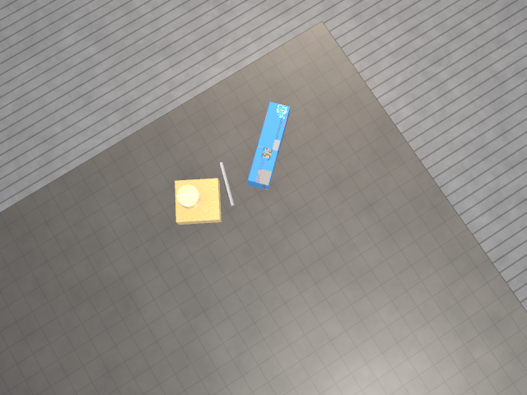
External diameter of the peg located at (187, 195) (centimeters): 4 centimeters
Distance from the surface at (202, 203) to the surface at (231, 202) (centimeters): 5 centimeters
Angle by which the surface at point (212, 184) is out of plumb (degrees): 90°
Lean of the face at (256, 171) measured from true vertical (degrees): 90°
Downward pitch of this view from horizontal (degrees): 80°
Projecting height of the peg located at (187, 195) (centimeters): 3 centimeters
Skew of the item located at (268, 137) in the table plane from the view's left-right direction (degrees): 75°
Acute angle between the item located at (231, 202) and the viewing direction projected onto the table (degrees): 12°
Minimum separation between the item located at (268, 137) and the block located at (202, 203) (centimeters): 5 centimeters
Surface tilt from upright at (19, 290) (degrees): 90°
